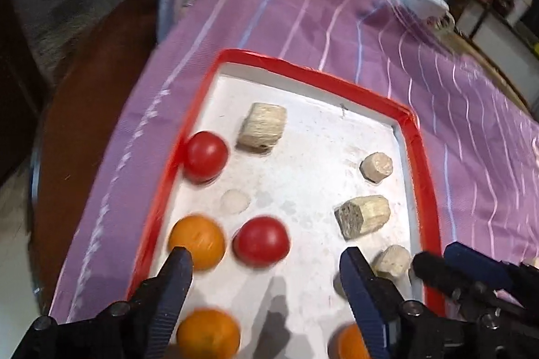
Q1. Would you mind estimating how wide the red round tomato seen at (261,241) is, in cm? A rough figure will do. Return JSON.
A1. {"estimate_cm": 4}

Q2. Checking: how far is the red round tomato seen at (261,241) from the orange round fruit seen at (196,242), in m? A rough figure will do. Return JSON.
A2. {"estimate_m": 0.04}

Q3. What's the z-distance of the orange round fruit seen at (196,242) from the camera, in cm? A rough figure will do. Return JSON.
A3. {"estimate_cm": 15}

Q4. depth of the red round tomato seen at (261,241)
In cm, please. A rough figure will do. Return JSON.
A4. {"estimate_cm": 16}

